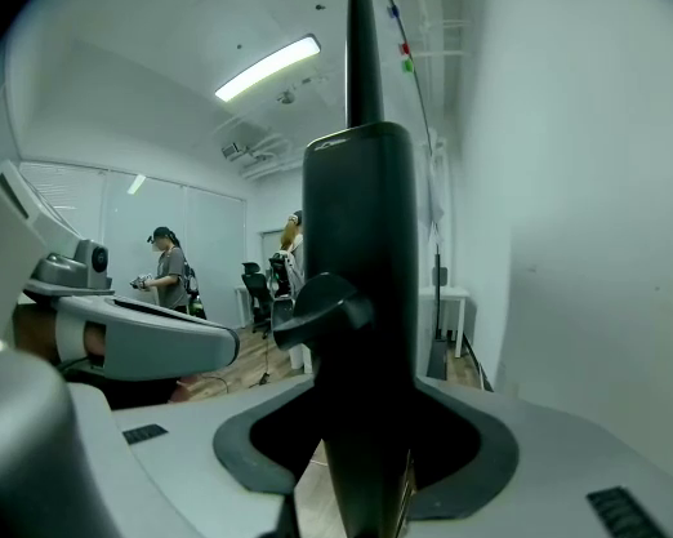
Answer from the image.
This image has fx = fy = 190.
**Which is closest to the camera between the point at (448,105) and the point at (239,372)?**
The point at (239,372)

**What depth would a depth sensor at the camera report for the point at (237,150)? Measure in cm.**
Approx. 309 cm

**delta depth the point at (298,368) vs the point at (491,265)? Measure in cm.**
Approx. 65 cm

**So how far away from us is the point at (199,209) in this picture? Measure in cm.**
Approx. 284 cm

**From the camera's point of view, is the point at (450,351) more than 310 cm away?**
No

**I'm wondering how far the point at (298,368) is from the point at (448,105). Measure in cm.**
Approx. 435 cm

